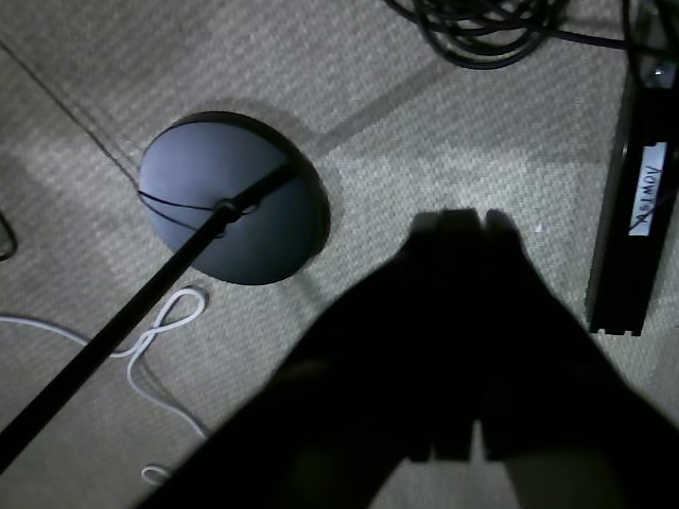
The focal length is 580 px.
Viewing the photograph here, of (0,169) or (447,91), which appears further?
(0,169)

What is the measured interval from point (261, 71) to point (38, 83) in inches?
5.90

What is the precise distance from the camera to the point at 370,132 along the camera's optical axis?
1.163ft

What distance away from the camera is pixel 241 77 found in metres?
0.364

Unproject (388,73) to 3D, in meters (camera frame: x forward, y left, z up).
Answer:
(0.333, -0.029, 0.102)

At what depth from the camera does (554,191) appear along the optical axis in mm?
333

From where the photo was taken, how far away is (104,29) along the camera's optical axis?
14.90 inches

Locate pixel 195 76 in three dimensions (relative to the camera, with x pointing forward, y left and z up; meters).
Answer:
(0.375, 0.082, 0.105)

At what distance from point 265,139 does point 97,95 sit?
0.370 feet

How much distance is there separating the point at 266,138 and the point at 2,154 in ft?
0.646

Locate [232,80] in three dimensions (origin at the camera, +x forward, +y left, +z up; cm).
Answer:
(36.7, 6.0, 10.2)

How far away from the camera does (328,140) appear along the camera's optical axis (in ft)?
1.202

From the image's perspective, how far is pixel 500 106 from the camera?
12.62 inches

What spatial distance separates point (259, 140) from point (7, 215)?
8.69 inches

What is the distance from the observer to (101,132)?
16.44 inches

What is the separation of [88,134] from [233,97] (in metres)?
0.110

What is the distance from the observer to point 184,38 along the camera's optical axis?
1.196 feet

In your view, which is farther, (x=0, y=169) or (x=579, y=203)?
(x=0, y=169)

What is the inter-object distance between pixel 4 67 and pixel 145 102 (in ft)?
0.298

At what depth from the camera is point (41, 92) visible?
0.414 metres
